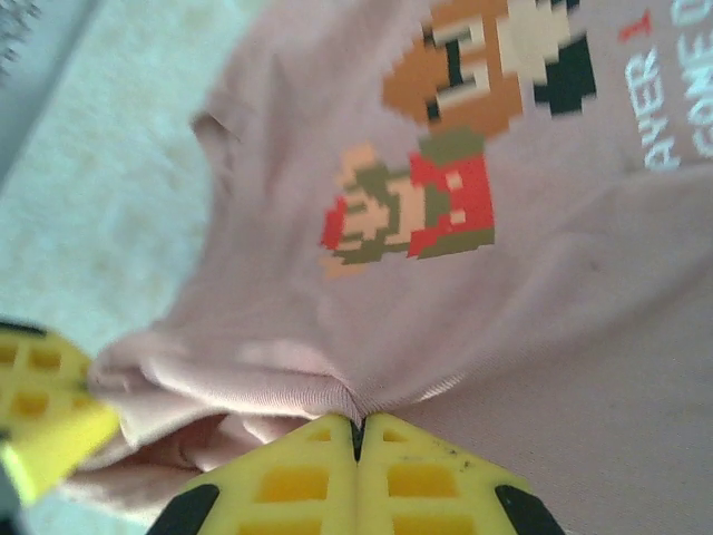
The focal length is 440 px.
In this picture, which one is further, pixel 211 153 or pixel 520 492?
pixel 211 153

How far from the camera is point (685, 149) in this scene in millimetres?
172

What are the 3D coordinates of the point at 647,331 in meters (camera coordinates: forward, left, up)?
(0.161, -0.108, -0.022)

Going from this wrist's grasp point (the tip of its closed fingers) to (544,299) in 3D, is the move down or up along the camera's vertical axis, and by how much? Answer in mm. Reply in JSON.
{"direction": "up", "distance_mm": 25}

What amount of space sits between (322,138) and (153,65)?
0.840 ft

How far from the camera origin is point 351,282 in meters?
0.220

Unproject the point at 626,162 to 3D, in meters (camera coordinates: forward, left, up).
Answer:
(0.181, -0.113, 0.046)

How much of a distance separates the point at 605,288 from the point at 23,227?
21.46 inches

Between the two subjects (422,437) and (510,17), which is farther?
(510,17)

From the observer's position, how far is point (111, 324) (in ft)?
1.129

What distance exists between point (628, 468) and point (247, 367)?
5.41 inches

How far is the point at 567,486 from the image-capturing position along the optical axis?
160mm

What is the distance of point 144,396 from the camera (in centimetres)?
15.1

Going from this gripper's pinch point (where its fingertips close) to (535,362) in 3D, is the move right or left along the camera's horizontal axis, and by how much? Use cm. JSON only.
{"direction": "right", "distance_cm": 6.9}

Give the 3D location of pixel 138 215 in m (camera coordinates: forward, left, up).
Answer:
(0.367, 0.183, 0.048)

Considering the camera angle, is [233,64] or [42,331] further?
[233,64]

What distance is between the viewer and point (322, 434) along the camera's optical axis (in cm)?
8.1

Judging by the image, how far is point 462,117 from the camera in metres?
0.227

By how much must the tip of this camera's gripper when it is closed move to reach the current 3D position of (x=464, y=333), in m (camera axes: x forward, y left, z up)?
(0.085, -0.043, 0.010)

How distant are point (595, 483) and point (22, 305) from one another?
1.614 ft

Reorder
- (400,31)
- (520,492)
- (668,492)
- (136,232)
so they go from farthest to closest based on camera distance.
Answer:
1. (136,232)
2. (400,31)
3. (668,492)
4. (520,492)

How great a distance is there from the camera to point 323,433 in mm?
81

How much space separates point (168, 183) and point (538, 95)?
284mm

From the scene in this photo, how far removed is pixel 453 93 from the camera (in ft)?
0.767

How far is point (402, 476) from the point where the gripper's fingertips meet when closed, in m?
0.023

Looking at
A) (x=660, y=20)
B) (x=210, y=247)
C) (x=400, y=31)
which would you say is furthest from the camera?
(x=210, y=247)

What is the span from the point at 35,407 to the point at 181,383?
0.159 ft
